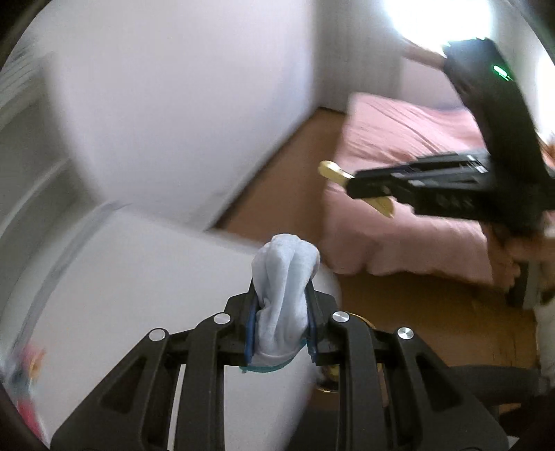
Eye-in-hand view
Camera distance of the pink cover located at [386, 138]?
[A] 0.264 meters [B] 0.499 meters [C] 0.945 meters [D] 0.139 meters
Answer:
[C]
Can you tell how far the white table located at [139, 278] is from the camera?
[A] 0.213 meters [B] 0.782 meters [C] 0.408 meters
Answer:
[A]
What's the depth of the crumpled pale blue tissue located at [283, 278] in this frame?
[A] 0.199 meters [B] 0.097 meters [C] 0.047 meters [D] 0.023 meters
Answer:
[B]
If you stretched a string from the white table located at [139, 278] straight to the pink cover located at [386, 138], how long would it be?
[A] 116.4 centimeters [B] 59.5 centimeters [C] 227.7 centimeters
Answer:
[A]
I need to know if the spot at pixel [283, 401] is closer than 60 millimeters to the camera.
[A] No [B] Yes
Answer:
[A]
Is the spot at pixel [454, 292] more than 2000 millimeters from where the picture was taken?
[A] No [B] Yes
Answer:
[A]
